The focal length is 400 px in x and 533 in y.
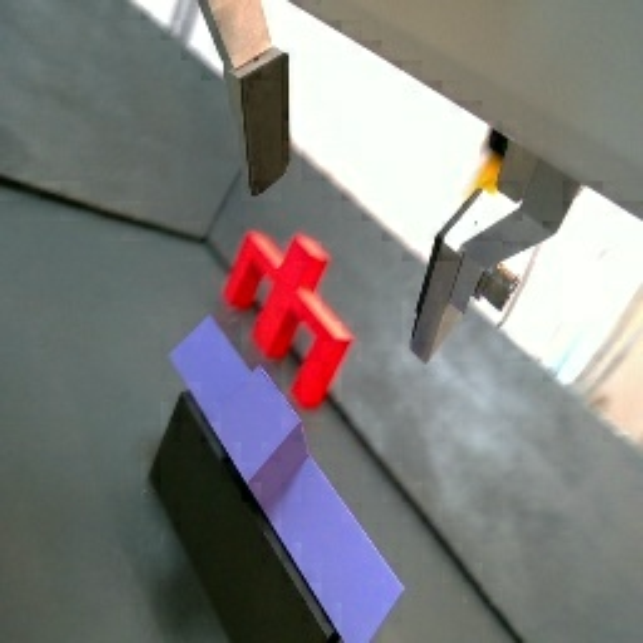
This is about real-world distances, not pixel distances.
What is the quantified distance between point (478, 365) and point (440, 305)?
0.36 metres

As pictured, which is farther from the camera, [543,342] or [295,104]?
[295,104]

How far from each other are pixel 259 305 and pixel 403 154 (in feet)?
0.98

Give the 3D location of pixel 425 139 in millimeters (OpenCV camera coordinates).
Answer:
(171, -212, 599)

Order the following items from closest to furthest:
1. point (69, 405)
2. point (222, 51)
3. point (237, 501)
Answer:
1. point (222, 51)
2. point (237, 501)
3. point (69, 405)

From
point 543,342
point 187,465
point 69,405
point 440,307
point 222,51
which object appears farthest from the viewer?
point 543,342

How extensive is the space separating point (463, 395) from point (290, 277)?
21.0cm

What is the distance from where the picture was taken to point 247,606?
0.612ft

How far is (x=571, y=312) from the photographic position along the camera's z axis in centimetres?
50.0

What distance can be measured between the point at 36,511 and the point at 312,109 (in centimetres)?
65.0

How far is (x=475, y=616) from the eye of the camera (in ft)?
1.06

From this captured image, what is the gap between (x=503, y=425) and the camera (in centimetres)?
40.9

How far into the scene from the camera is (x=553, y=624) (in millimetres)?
328

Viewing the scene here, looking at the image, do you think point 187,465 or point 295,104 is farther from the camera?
point 295,104

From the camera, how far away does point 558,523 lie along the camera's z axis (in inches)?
14.26

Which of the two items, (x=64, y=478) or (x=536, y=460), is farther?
(x=536, y=460)

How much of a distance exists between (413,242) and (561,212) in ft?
1.72

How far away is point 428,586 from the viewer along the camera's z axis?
1.029 ft

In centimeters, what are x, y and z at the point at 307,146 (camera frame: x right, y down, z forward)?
(-1.1, -24.0, 70.9)

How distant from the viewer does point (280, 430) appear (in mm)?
170

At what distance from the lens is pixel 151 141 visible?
482 millimetres

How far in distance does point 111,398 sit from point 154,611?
4.54 inches

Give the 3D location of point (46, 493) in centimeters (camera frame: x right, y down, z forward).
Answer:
(-13.1, 6.2, 19.0)
